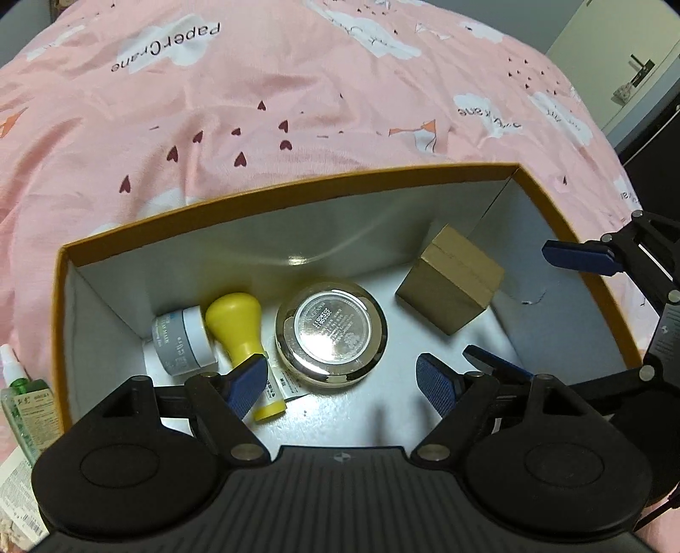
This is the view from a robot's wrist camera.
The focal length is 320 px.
A grasp on the round gold compact requires a jaw opening of about 0.07 m.
Going straight from the pink blanket at (135, 108) to the round gold compact at (331, 329) covers 0.31 m.
The pink blanket is at a depth of 0.25 m.
